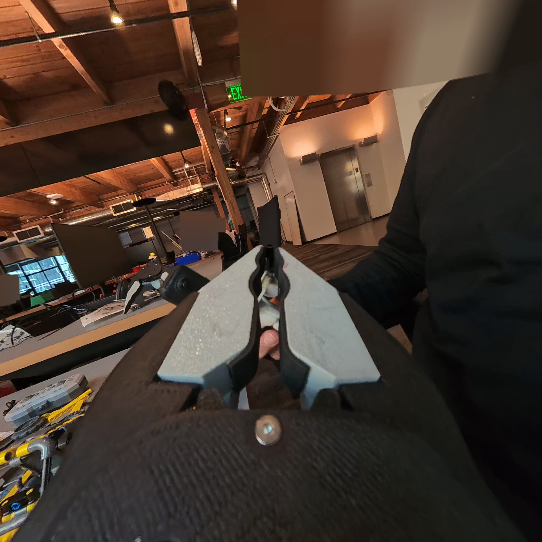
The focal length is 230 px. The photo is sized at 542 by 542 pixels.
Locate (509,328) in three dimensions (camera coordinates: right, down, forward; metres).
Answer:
(0.177, 0.043, 0.169)

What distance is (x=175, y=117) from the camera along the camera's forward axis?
350.2 cm

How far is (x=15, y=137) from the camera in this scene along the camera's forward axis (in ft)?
10.258

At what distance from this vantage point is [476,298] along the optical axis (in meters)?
0.197

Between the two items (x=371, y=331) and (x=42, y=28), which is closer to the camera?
(x=371, y=331)

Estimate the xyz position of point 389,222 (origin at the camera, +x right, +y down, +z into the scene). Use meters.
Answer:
(0.226, -0.092, 0.433)

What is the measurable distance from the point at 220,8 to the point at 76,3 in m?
1.417

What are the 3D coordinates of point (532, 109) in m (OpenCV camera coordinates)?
(0.191, -0.118, 0.166)

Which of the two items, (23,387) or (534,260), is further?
(23,387)

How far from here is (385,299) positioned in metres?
0.431

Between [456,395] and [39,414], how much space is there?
1.999ft

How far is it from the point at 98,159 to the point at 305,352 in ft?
14.883

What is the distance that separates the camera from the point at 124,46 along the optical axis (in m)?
2.802

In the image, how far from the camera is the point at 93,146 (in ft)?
11.013

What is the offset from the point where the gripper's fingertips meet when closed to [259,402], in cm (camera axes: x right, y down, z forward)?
(-6.4, 71.9, 106.8)

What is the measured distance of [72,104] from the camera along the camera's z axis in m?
3.211

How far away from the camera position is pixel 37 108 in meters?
3.136

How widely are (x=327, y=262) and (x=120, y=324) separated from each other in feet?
11.052

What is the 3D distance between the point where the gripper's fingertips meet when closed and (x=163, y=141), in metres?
4.254

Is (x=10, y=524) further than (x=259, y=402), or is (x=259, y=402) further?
(x=259, y=402)

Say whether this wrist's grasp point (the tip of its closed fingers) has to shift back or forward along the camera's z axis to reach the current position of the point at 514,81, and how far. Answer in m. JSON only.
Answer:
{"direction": "forward", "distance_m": 0.028}

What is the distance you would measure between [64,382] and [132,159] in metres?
4.001

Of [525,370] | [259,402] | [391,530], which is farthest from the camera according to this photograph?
[259,402]

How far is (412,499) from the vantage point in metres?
0.041

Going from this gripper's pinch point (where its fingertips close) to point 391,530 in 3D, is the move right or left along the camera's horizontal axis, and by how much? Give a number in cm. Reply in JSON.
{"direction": "right", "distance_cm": 2.0}

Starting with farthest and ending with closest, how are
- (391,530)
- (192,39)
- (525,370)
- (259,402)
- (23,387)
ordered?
1. (192,39)
2. (259,402)
3. (23,387)
4. (525,370)
5. (391,530)

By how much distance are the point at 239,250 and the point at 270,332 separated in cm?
298.1
